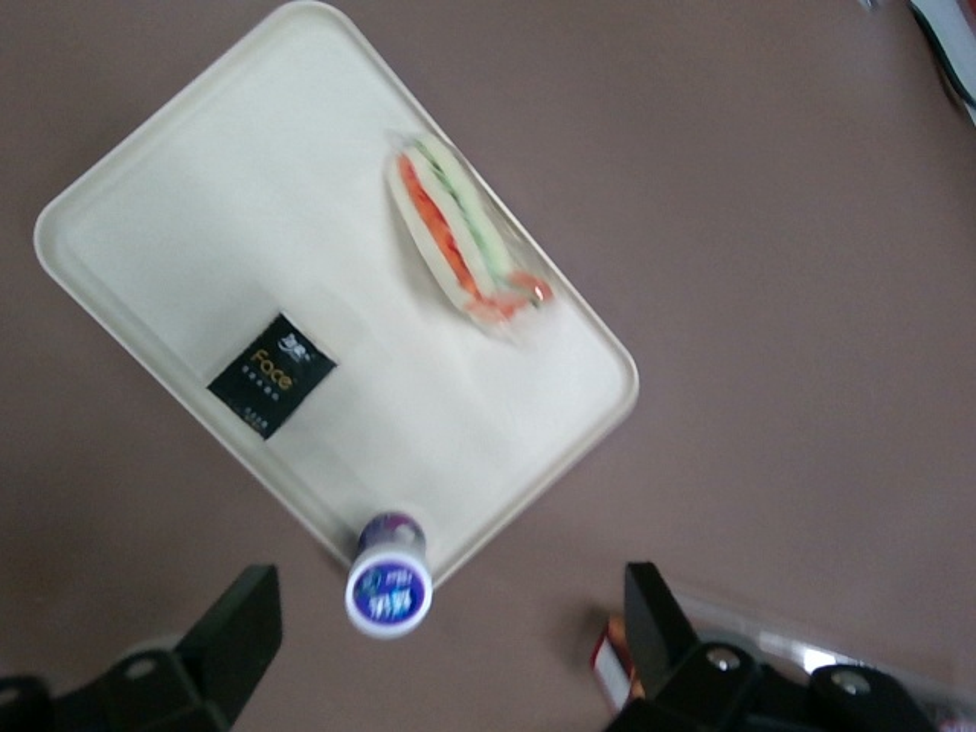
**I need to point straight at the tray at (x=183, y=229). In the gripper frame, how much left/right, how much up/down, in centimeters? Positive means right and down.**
-21.0, -11.6

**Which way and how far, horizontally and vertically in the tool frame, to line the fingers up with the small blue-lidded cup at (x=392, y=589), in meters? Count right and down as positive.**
-0.056, 0.115

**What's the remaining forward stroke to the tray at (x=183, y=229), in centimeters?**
27.0

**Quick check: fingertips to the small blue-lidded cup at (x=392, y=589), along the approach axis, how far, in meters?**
0.203

